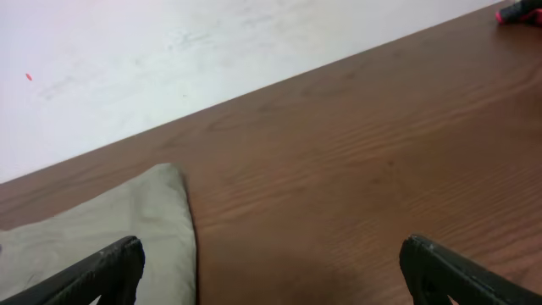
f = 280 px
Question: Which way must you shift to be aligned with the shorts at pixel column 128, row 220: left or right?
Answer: Left

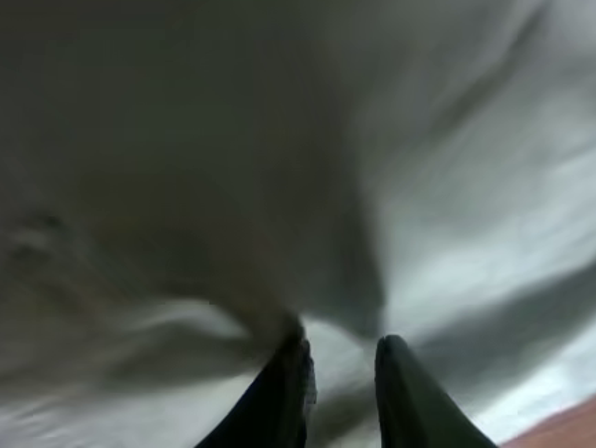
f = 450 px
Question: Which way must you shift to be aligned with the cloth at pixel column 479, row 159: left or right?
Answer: Right

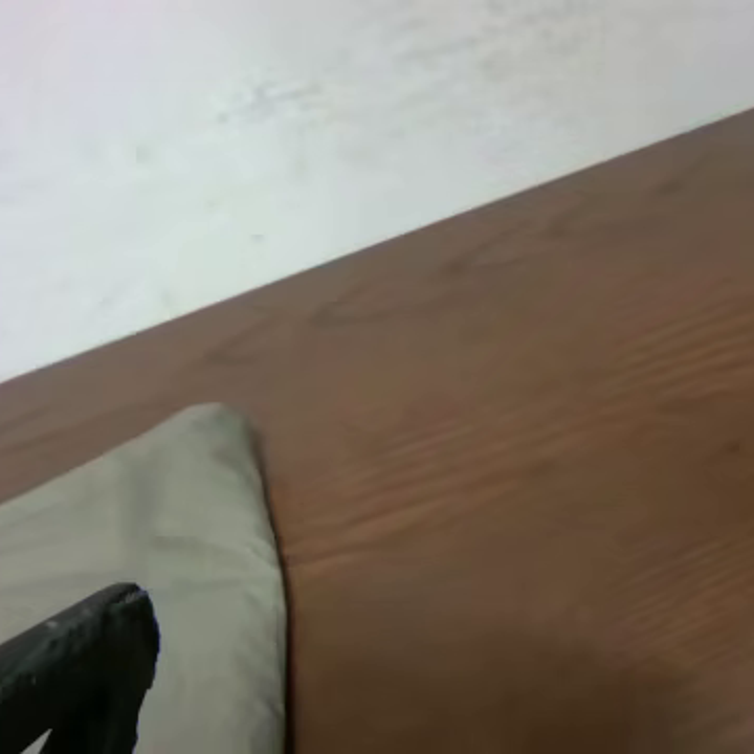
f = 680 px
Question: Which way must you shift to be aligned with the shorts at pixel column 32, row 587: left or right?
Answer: Left

